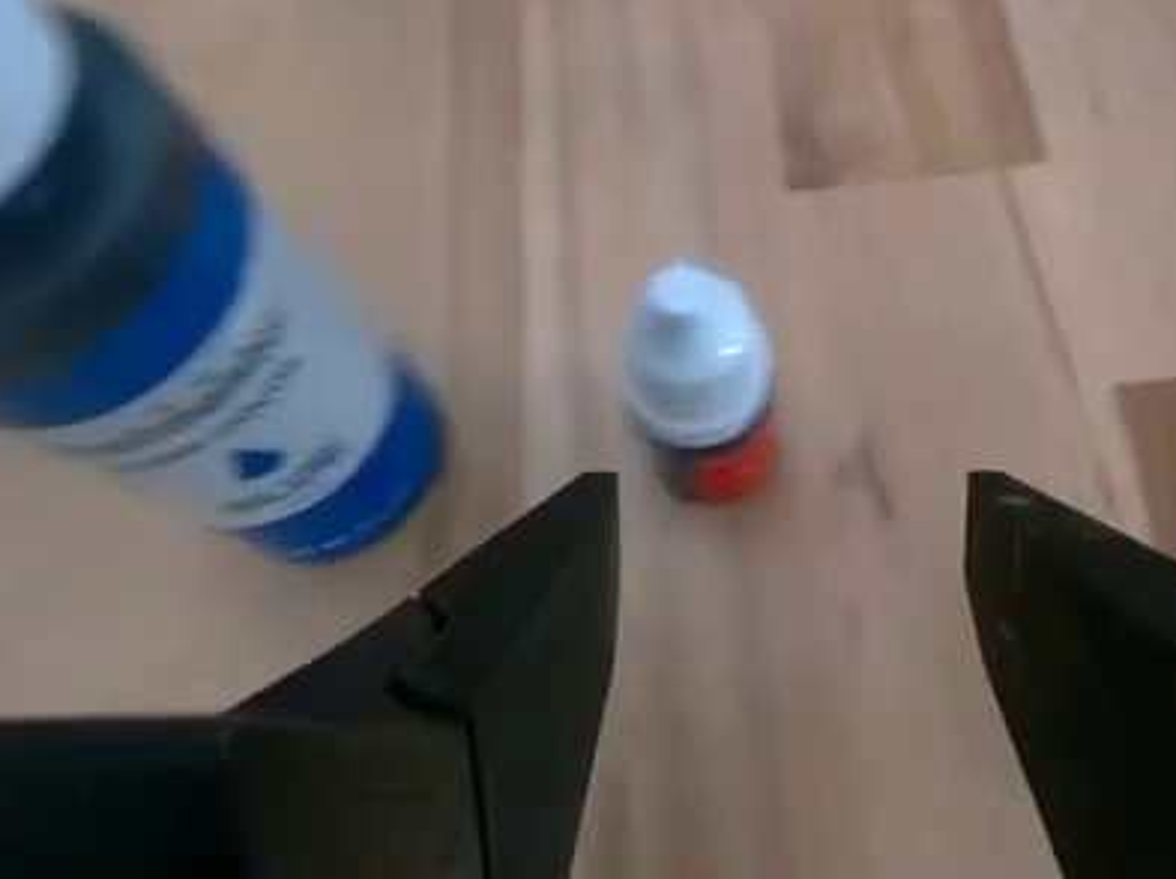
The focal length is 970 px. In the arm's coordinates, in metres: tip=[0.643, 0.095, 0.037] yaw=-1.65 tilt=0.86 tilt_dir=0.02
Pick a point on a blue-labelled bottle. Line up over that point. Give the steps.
Blue-labelled bottle: at (13, 240)
Where the gripper would land: (813, 577)
Offset right in the image ~ -0.057 m
Offset up in the image ~ 0.005 m
Image right, in the arm's axes = (cos(yaw), sin(yaw)) = (cos(-1.65), sin(-1.65)) = (-0.079, -0.997)
Image up, in the arm's axes = (-sin(yaw), cos(yaw)) = (0.997, -0.079)
Move = offset right * image right + offset up * image up = -0.057 * (-0.079, -0.997) + 0.005 * (0.997, -0.079) = (0.009, 0.056) m
Goal = tip + move = (0.643, 0.095) + (0.009, 0.056) = (0.652, 0.151) m
Distance to move = sqrt(0.009**2 + 0.056**2) = 0.057 m
Lined up to begin with (within 0.02 m)? 0.057 >= 0.02, so no
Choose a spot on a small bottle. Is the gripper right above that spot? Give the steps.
Small bottle: at (698, 339)
Where the gripper would land: (813, 577)
Offset right in the image ~ -0.010 m
Offset up in the image ~ 0.015 m
Image right, in the arm's axes = (cos(yaw), sin(yaw)) = (cos(-1.65), sin(-1.65)) = (-0.079, -0.997)
Image up, in the arm's axes = (-sin(yaw), cos(yaw)) = (0.997, -0.079)
Move = offset right * image right + offset up * image up = -0.010 * (-0.079, -0.997) + 0.015 * (0.997, -0.079) = (0.016, 0.009) m
Goal = tip + move = (0.643, 0.095) + (0.016, 0.009) = (0.659, 0.104) m
Distance to move = sqrt(0.016**2 + 0.009**2) = 0.018 m
Lined up (within 0.02 m)? 0.018 < 0.02, so yes
